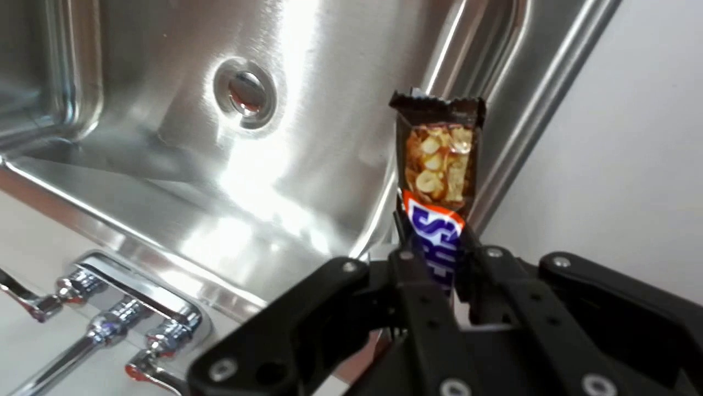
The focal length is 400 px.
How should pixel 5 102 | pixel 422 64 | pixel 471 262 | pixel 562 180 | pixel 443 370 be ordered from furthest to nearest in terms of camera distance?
pixel 5 102 → pixel 422 64 → pixel 562 180 → pixel 471 262 → pixel 443 370

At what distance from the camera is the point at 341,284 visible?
4.41 inches

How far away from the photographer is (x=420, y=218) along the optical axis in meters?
0.15

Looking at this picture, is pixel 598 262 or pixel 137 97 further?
pixel 137 97

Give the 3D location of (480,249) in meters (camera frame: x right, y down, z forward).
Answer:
(0.041, 0.016, 0.130)

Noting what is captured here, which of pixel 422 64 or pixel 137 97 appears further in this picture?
pixel 137 97

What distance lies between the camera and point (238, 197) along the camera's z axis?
1.400 ft

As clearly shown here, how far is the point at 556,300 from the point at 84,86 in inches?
19.25

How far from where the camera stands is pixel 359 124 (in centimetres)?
35.4

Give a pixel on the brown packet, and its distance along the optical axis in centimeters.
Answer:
(439,159), 14.3 centimeters

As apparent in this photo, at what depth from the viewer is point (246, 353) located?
88mm

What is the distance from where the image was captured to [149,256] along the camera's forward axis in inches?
13.07

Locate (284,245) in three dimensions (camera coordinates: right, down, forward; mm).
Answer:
(-69, 45, 397)

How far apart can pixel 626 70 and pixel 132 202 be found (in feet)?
1.25

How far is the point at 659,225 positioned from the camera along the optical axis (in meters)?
0.21

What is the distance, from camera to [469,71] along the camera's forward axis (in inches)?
10.97

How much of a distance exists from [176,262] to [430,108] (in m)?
0.27

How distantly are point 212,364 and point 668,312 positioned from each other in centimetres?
10.6
